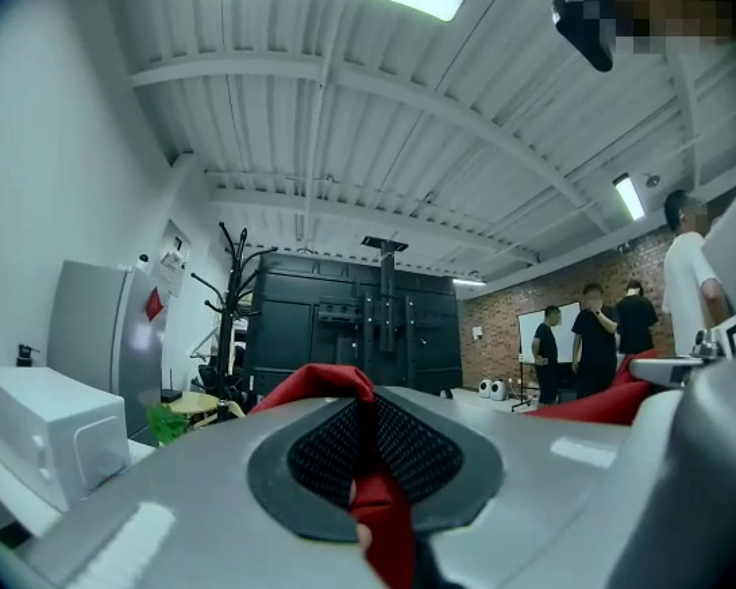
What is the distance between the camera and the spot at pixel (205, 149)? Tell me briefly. 1.29 meters from the camera.
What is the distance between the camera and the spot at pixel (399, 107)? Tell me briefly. 1.16 meters from the camera.
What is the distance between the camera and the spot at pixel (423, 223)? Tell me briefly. 2.52 meters from the camera.
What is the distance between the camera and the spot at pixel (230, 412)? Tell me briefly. 0.66 meters from the camera.
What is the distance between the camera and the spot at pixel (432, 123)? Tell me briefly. 1.27 meters from the camera.
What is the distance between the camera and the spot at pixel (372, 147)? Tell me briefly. 1.53 meters from the camera.
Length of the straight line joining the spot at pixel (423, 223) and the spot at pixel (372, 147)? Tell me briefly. roughly 1.25 meters
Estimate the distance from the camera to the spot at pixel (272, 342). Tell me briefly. Looks like 0.84 meters.
